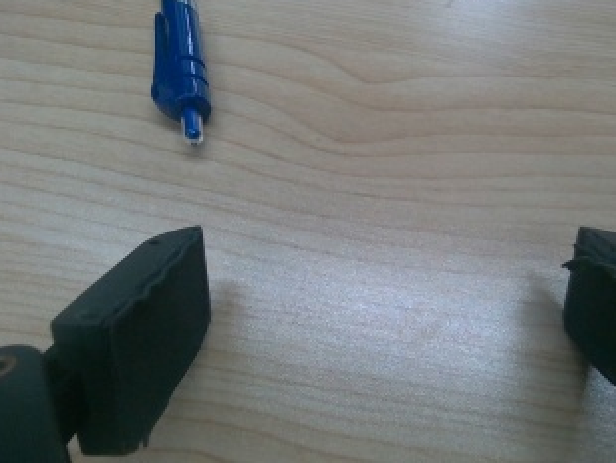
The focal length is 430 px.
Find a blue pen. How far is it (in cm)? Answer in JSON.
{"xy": [181, 86], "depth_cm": 12.3}
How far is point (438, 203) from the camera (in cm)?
11.7
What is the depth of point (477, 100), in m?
0.13
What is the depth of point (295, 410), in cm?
9.3
